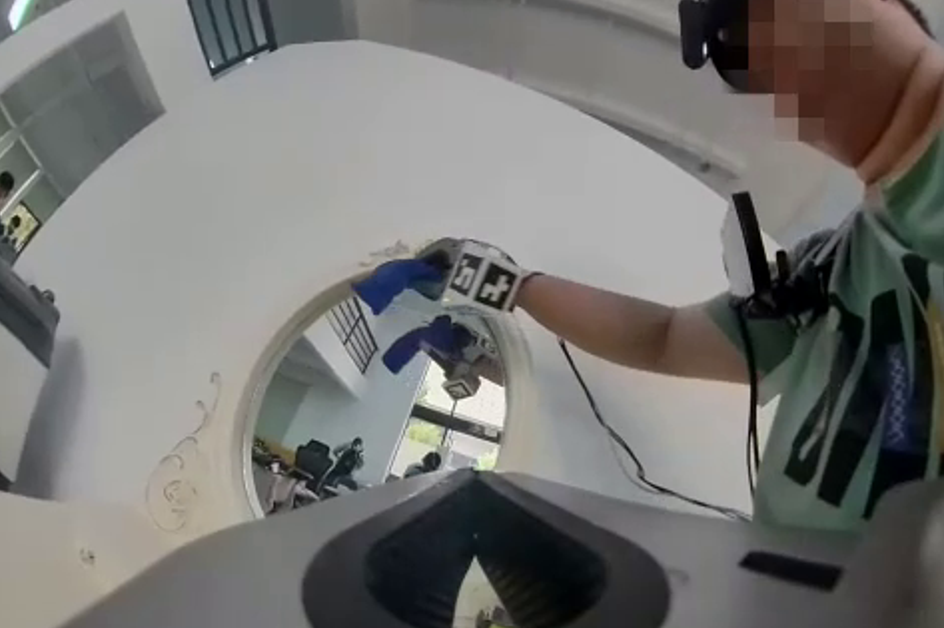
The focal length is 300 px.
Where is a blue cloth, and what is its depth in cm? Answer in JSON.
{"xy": [400, 276], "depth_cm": 44.9}
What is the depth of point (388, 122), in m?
1.03
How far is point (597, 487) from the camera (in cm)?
46.2
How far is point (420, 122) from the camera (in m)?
1.04
